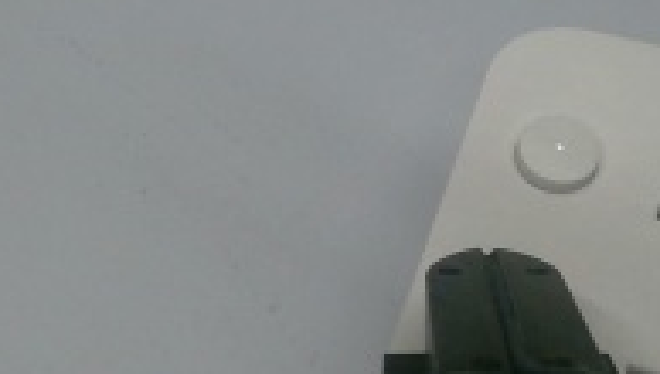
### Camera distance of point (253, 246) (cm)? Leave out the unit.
14.8

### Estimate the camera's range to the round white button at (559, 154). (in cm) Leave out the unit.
12.0

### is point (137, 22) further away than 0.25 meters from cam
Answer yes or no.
No

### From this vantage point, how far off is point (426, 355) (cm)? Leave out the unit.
8.5

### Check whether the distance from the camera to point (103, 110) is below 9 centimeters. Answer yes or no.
No

